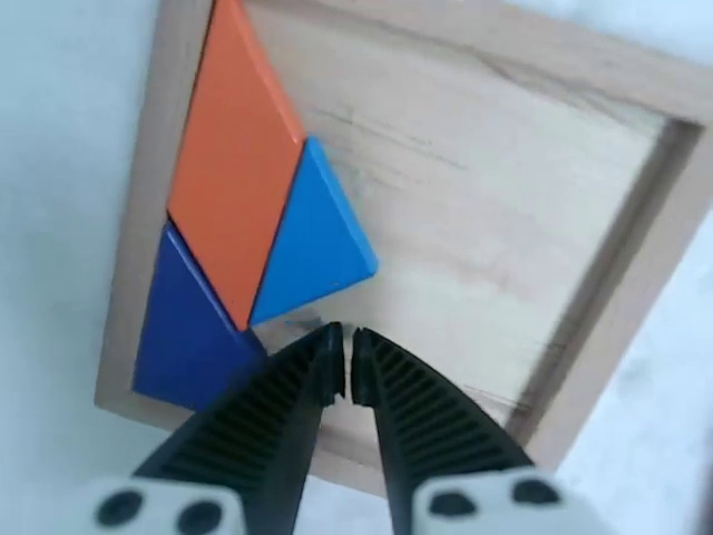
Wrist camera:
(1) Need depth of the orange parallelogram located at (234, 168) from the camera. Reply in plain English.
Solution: Along the camera's viewing axis, the orange parallelogram located at (234, 168) is 0.112 m out.
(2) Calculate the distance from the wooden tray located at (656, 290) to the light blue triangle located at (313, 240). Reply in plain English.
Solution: Measured in 3D, the distance from the wooden tray located at (656, 290) to the light blue triangle located at (313, 240) is 0.079 m.
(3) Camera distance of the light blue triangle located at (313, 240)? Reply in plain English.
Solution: Seen from the camera, the light blue triangle located at (313, 240) lies at a depth of 0.115 m.
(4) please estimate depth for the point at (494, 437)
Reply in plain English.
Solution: The camera sees the point at (494, 437) at a depth of 0.089 m.
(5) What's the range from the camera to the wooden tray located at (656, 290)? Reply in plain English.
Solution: Measured from the camera, the wooden tray located at (656, 290) is 0.115 m away.
